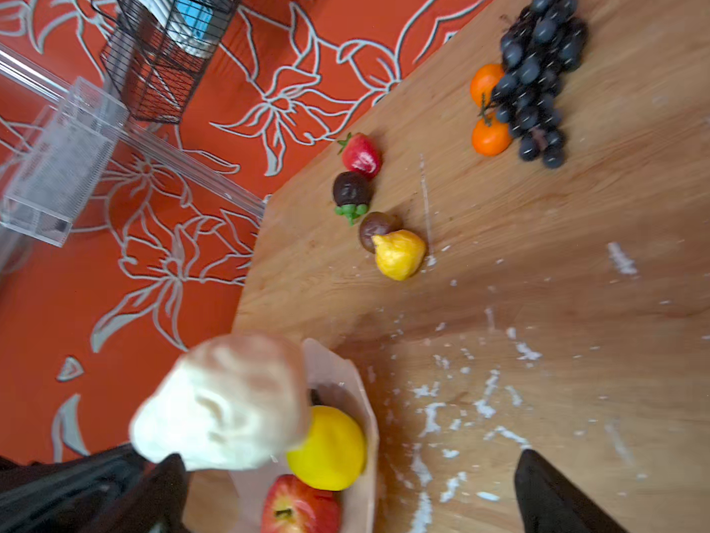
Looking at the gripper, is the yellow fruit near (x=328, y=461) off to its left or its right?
left

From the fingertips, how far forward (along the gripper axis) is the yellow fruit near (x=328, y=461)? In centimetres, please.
about 13.6 cm

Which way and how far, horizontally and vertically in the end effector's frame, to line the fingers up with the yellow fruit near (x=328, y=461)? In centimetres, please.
1.8 cm to the left, 18.5 cm down

